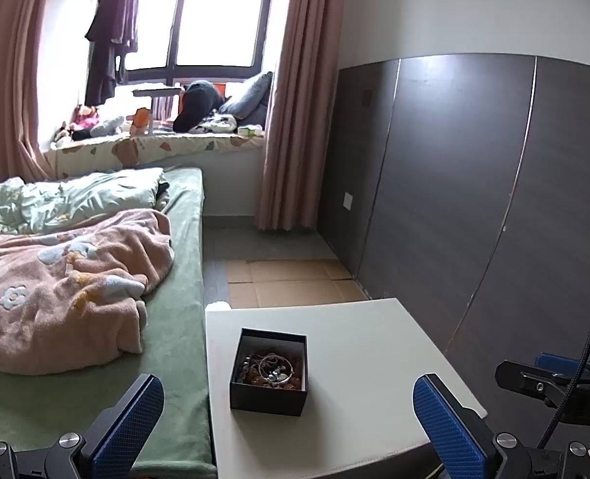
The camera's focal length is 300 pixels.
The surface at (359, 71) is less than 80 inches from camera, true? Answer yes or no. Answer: yes
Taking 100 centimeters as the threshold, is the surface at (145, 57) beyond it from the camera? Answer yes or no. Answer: yes
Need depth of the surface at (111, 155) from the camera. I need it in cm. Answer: about 162.3 centimeters
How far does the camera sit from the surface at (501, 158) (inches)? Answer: about 28.4 inches
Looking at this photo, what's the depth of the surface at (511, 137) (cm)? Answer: about 67.5 centimeters
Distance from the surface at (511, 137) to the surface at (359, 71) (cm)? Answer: about 111.7 centimeters
